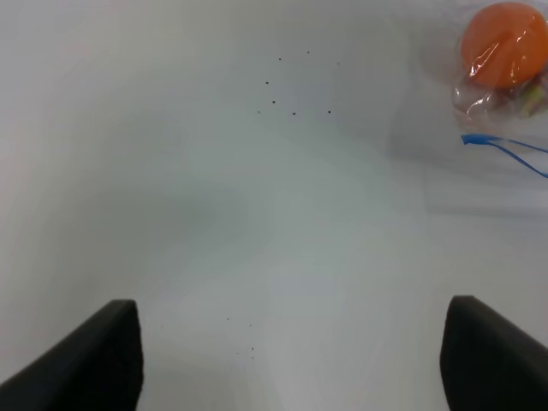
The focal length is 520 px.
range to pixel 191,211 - 42 cm
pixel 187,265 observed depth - 40 cm
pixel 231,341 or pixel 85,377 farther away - Pixel 231,341
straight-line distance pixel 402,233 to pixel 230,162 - 15 cm
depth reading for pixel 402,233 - 42 cm
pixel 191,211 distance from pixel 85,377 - 33 cm
